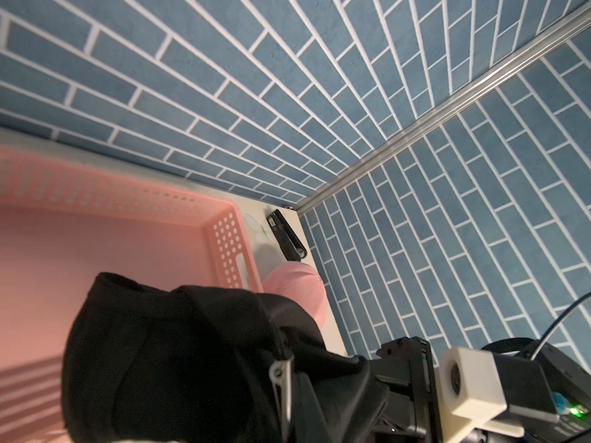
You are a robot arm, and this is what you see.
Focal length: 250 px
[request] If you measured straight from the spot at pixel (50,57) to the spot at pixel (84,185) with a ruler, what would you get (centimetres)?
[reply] around 13.7 centimetres
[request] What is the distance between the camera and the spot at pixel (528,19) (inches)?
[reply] around 20.8 inches
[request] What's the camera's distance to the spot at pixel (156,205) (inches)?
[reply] around 15.3 inches
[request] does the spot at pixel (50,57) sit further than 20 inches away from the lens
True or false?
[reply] false
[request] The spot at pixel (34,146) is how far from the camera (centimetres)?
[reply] around 33.8 centimetres
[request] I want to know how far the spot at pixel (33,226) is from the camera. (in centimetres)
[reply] around 28.5 centimetres
